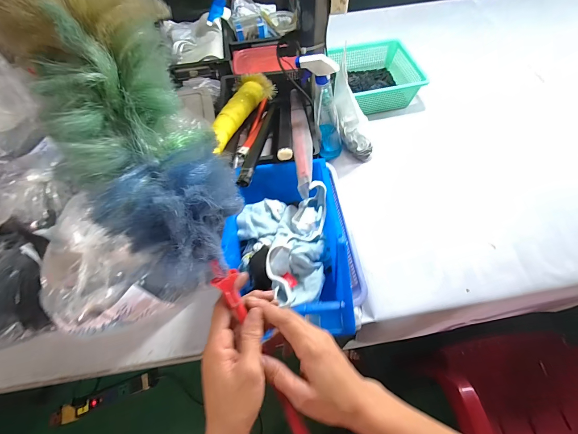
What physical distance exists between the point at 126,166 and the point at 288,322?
0.669 feet

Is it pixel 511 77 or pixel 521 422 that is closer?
pixel 521 422

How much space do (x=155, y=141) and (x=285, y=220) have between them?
12.46 inches

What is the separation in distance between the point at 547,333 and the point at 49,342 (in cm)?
135.7

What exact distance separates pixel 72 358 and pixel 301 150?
25.14 inches

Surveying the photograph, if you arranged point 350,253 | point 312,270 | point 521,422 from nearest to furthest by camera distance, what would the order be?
point 312,270
point 350,253
point 521,422

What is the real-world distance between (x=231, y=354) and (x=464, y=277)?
1.914 feet

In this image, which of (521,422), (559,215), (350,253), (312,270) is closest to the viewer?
(312,270)

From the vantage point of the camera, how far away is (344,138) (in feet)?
2.565

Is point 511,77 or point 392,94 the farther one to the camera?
point 511,77

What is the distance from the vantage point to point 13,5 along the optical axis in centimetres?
21.7

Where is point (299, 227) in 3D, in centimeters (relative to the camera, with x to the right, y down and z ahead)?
(1.9, 2.0, 51.7)

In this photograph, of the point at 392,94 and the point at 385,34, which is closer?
the point at 392,94

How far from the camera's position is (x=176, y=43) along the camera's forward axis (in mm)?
974

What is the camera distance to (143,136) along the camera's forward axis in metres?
0.258

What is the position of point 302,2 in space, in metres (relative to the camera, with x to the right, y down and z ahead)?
(0.029, -0.456, 0.598)

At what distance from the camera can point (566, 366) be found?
853 millimetres

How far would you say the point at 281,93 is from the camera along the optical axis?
867 mm

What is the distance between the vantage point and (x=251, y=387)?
0.790 feet

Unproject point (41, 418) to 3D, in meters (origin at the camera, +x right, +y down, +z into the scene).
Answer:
(-0.980, 0.798, 1.111)

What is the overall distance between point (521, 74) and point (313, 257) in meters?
1.290

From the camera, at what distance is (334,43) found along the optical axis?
141.3cm

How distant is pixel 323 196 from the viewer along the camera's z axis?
54.7 centimetres
